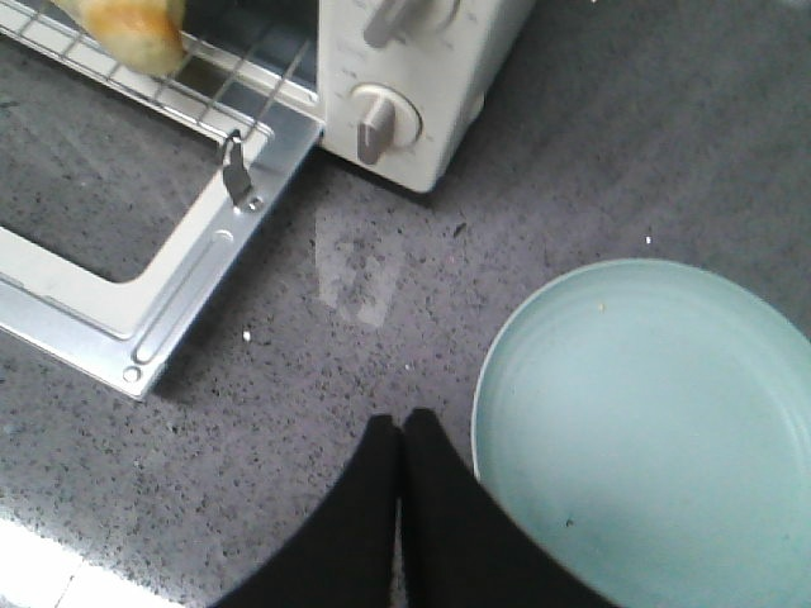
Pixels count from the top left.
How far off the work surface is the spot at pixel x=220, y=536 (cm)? 0.0 centimeters
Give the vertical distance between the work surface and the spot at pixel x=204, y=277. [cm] 3.3 centimeters
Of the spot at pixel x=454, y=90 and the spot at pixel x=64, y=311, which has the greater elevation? the spot at pixel x=454, y=90
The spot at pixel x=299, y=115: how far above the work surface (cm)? 4.3 centimeters
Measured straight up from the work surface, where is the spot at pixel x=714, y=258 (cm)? 0.0 centimeters
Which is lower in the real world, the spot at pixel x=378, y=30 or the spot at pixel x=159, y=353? the spot at pixel x=159, y=353
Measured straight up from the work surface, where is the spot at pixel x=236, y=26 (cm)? 4.6 centimeters
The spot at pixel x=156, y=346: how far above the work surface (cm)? 3.3 centimeters
